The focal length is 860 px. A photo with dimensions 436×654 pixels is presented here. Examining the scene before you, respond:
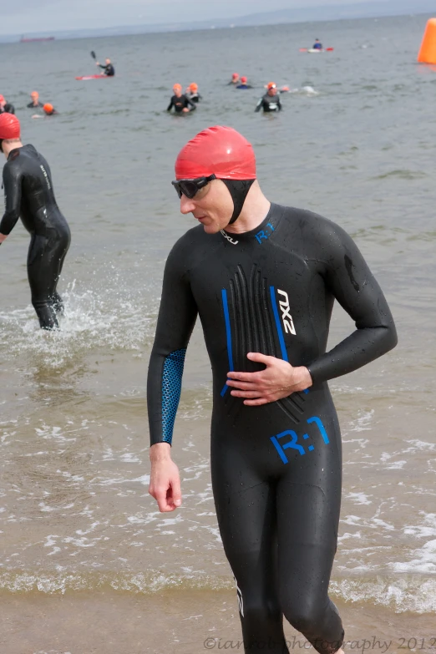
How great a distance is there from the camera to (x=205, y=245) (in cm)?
304

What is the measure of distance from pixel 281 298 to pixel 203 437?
3.62 meters

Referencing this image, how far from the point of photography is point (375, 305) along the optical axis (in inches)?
115

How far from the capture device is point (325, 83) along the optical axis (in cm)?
4531

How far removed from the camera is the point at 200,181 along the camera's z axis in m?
2.80

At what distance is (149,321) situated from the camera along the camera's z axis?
31.6 feet

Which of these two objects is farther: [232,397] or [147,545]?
[147,545]

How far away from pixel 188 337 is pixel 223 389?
0.24m

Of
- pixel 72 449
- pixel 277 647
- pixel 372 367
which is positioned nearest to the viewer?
pixel 277 647

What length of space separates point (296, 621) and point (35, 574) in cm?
217

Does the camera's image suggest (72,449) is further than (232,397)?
Yes

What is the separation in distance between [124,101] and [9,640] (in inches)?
1623

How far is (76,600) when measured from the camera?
4.28m

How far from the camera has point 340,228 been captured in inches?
117

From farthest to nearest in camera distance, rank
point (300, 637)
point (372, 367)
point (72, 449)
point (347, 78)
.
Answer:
point (347, 78) > point (372, 367) > point (72, 449) > point (300, 637)

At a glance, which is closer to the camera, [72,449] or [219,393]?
[219,393]

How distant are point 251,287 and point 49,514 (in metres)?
2.83

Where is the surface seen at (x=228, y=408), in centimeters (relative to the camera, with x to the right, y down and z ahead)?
(4, 29, 307)

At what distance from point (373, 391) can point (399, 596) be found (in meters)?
3.10

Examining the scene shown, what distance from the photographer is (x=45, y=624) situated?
4.08m

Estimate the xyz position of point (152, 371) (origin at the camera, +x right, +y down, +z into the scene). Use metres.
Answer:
(-0.24, 0.16, 3.12)

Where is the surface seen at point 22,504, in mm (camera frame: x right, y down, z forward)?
(-1223, 1106, 5395)

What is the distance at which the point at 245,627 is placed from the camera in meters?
2.90
